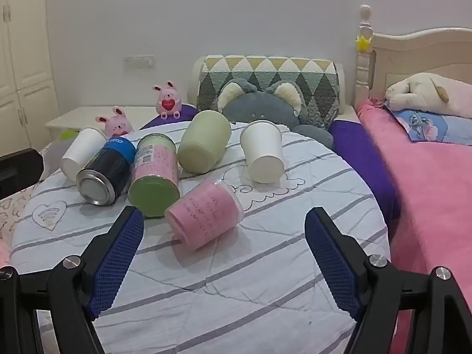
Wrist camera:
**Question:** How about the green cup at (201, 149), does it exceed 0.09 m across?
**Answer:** no

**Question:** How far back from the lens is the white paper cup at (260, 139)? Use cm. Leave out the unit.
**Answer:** 38.9

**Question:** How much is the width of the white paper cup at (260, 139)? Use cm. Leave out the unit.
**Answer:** 5.8

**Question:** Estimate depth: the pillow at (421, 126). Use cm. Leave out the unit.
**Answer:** 78.9

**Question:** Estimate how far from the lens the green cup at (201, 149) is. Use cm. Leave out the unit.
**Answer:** 39.1

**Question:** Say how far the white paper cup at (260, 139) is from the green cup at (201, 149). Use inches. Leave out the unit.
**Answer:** 3.6

